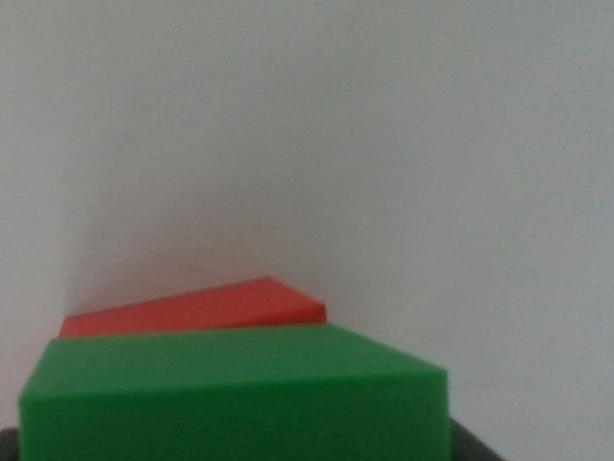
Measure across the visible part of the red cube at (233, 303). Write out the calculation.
Real span ~ 5.2 cm
Edges: (87, 312), (315, 299)
Span in the image = sqrt((315 - 87)**2 + (312 - 299)**2) = 228 px
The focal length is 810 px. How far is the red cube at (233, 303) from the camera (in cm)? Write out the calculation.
Depth = focal length * real span / span in the image = 810 * 5.2 / 228 = 18.5 cm
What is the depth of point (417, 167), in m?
0.195
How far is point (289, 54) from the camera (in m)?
0.187
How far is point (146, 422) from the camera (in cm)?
9.3
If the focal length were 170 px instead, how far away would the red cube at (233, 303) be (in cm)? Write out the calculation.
Depth = focal length * real span / span in the image = 170 * 5.2 / 228 = 3.9 cm
